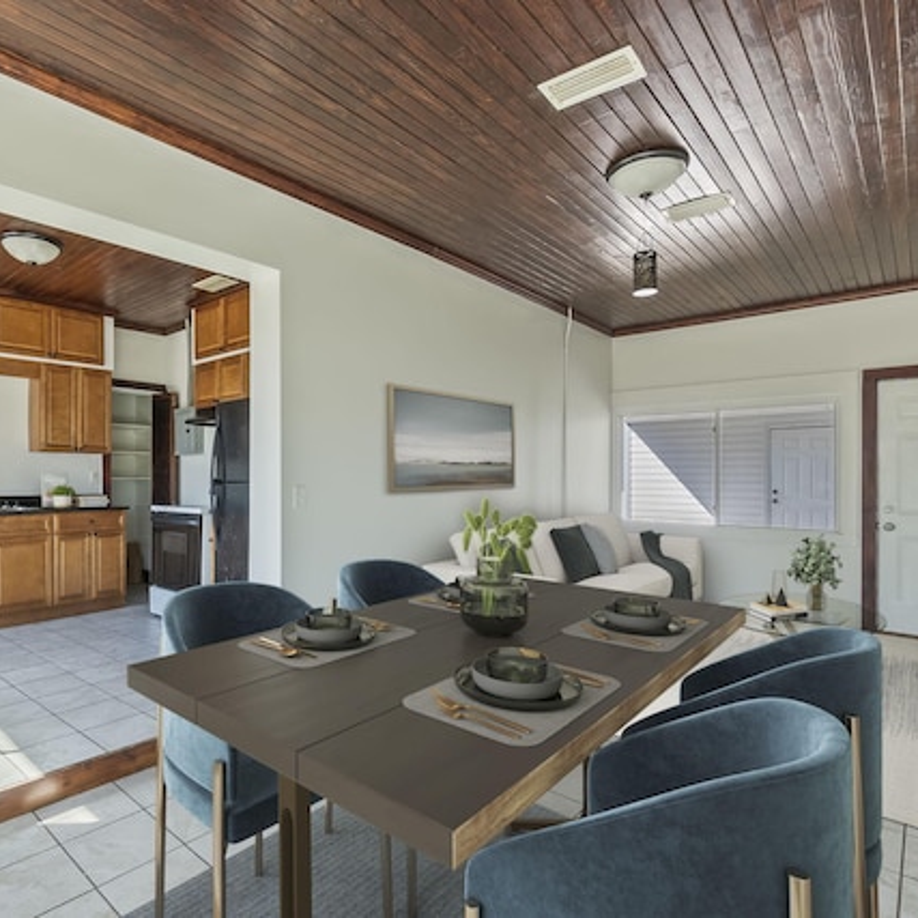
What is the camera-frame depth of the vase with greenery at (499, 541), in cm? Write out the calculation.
Edges: (464, 523), (532, 546)
True size across the view ≈ 21.2 cm
Size in pixels = √((532 − 464)² + (546 − 523)²) = 72 px
Focal length ≈ 620 px
Depth = focal length × true size / size in pixels = 620 × 21.2 / 72 = 182.6 cm
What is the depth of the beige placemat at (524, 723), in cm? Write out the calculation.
Edges: (403, 699), (614, 691)
True size across the view ≈ 38.3 cm
Size in pixels = √((614 − 403)² + (699 − 691)²) = 211 px
Depth = focal length × true size / size in pixels = 620 × 38.3 / 211 = 112.5 cm
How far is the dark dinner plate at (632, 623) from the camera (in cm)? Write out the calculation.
Edges: (591, 620), (687, 627)
True size across the view ≈ 25.8 cm
Size in pixels = √((687 − 591)² + (627 − 620)²) = 96 px
Depth = focal length × true size / size in pixels = 620 × 25.8 / 96 = 166.6 cm
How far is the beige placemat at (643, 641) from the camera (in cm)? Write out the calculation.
Edges: (562, 630), (702, 629)
True size across the view ≈ 36.5 cm
Size in pixels = √((702 − 562)² + (630 − 629)²) = 140 px
Depth = focal length × true size / size in pixels = 620 × 36.5 / 140 = 161.6 cm
